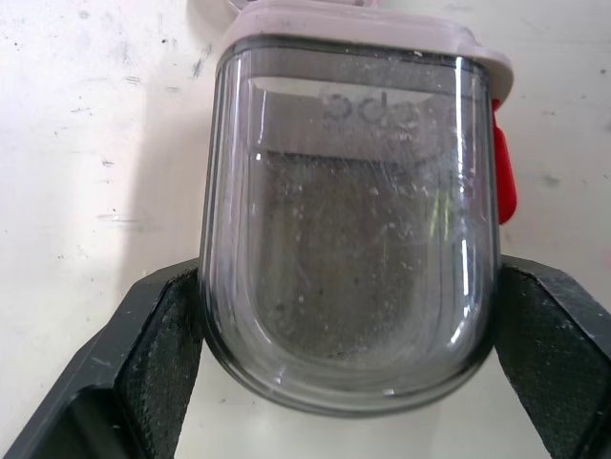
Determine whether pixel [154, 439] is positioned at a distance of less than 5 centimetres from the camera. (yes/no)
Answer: no
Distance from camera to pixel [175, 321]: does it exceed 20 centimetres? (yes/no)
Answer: no
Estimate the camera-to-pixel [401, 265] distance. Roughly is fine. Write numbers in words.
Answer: eight centimetres
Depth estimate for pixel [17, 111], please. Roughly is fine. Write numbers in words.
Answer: twelve centimetres
